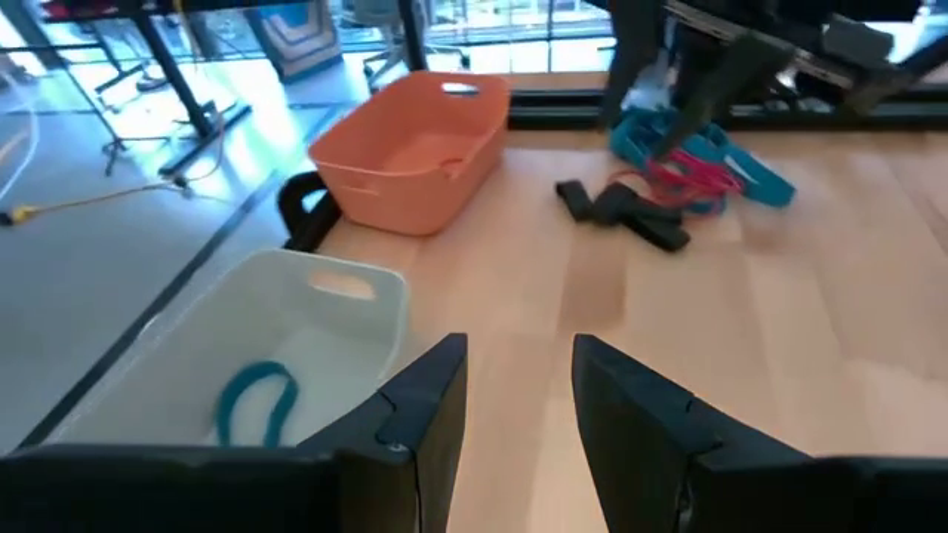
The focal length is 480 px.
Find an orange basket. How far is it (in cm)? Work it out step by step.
Location: (406, 157)
Edges: (344, 211), (508, 86)
Apparent span = sqrt((508 - 344)^2 + (211 - 86)^2) = 206 px
Physical span ≈ 21.8 cm
Depth = focal length * physical span / apparent span = 480 * 21.8 / 206 = 50.8 cm
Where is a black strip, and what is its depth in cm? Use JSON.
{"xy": [116, 350], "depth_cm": 160.0}
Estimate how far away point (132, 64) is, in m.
3.38
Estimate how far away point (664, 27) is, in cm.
29.2
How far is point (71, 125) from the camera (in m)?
3.10
